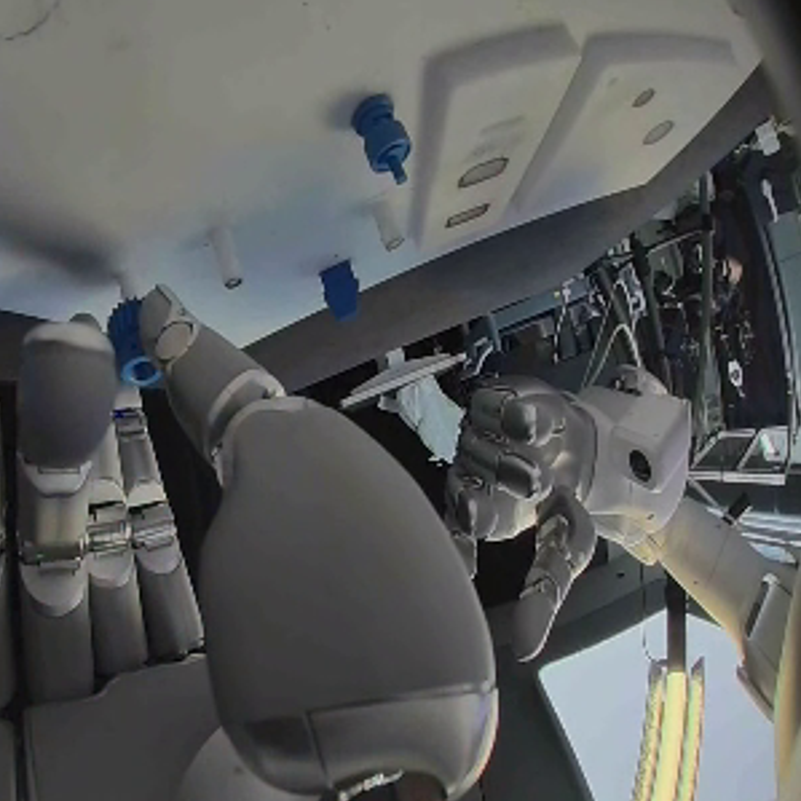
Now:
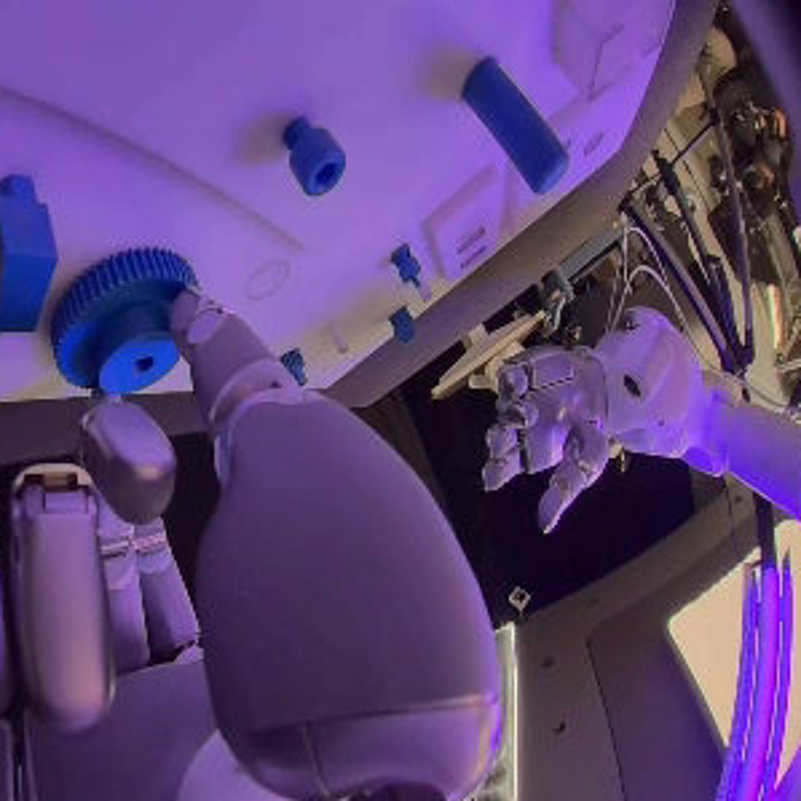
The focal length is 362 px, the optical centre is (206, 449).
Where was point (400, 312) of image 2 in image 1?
[339, 266]
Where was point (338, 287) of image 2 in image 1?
[232, 125]
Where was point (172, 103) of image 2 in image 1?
out of view
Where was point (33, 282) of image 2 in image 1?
moved
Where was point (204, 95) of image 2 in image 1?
out of view
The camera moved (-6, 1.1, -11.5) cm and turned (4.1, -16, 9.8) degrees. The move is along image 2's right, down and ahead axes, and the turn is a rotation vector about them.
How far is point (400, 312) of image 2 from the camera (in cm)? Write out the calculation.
Match in image 1: (339, 266)
Lens distortion: too large to triangulate
Depth ≈ 27.7 cm
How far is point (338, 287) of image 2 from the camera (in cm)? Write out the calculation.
Match in image 1: (232, 125)
Lens distortion: too large to triangulate
Depth ≈ 19.9 cm
